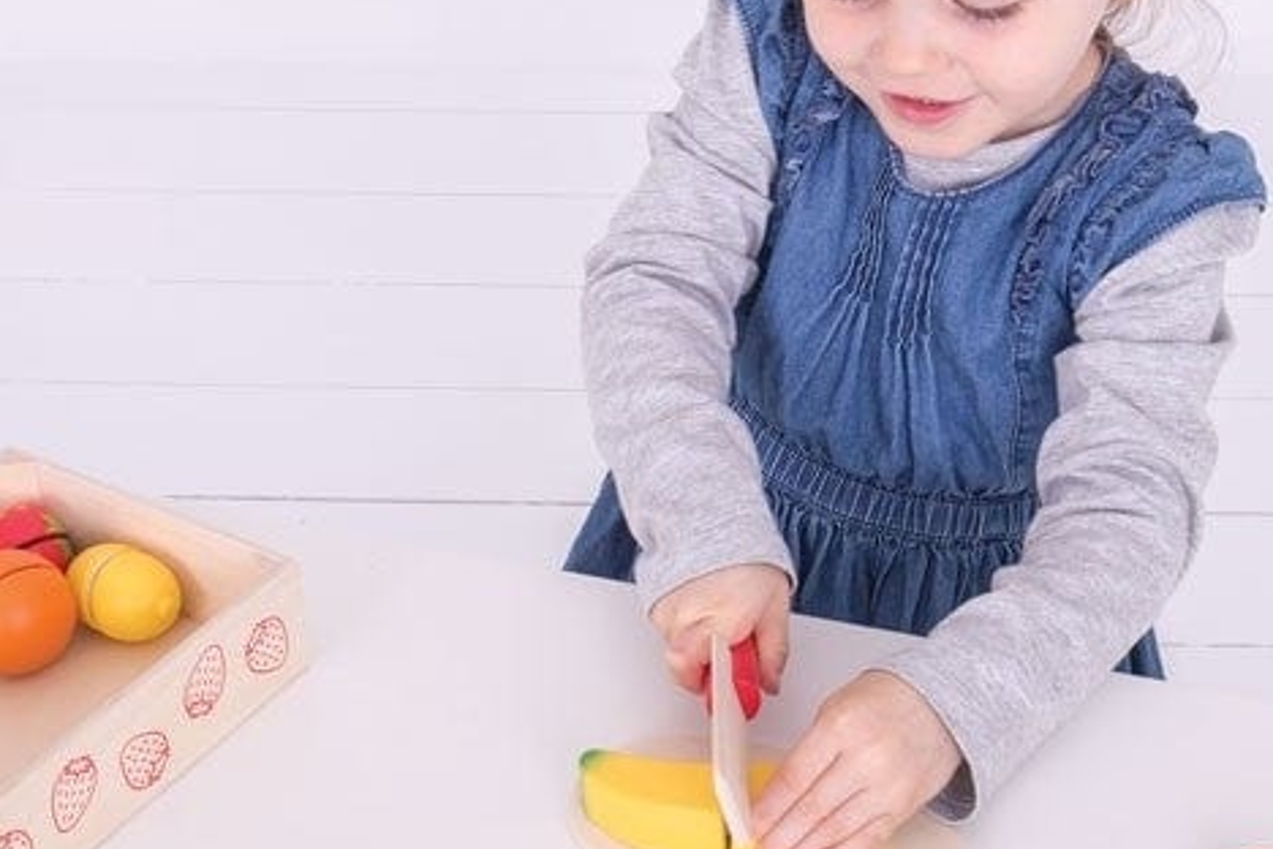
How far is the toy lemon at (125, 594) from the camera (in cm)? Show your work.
Edges: (73, 593), (184, 594)
Physical size ~ 4.6 cm
Size in pixels = sqrt((184 - 73)**2 + (594 - 593)**2) = 111 px
Focal length ~ 2170 px
Distance from the camera = focal length * physical size / size in pixels = 2170 * 4.6 / 111 = 89.9 cm
